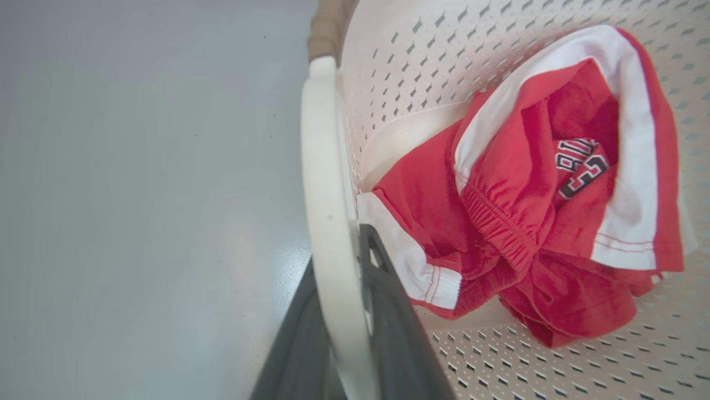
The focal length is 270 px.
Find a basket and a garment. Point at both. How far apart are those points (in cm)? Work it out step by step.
Basket: at (432, 50), depth: about 15.4 cm
Garment: at (526, 211), depth: about 15.0 cm
Offset in the image plane: about 10.5 cm
Depth offset = 15.4 - 15.0 = 0.4 cm
Straight-line distance = sqrt(offset in the image plane^2 + depth offset^2) = sqrt(10.5^2 + 0.4^2) = 10.5 cm
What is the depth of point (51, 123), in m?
0.216
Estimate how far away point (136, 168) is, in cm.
22.1
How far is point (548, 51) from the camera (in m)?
0.155
